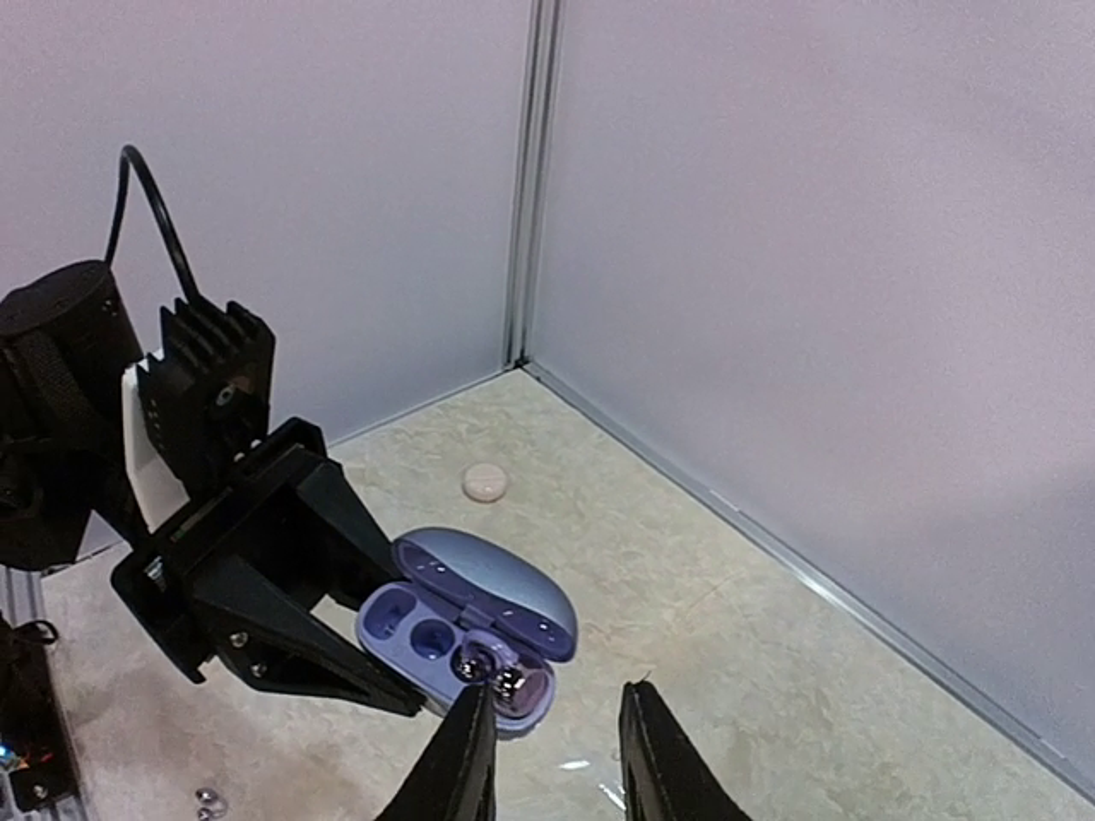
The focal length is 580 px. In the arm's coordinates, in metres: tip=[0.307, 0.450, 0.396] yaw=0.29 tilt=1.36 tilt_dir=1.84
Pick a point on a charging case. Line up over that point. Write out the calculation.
Charging case: at (466, 582)
Where the gripper would land: below the picture
Error right in the picture ≈ -0.021 m
Error up in the picture ≈ 0.055 m
Picture right, in the arm's axes = (cos(yaw), sin(yaw)) = (cos(0.29), sin(0.29)) = (0.958, 0.286)
Picture up, in the arm's axes = (-sin(yaw), cos(yaw)) = (-0.286, 0.958)
Move = error right × picture right + error up × picture up = -0.021 × (0.958, 0.286) + 0.055 × (-0.286, 0.958) = (-0.036, 0.047) m
Goal = tip + move = (0.307, 0.450) + (-0.036, 0.047) = (0.271, 0.497) m
Distance to move = √((-0.036)² + 0.047²) = 0.059 m
Already lined up (within 0.02 m)? 0.059 ≥ 0.02, so no
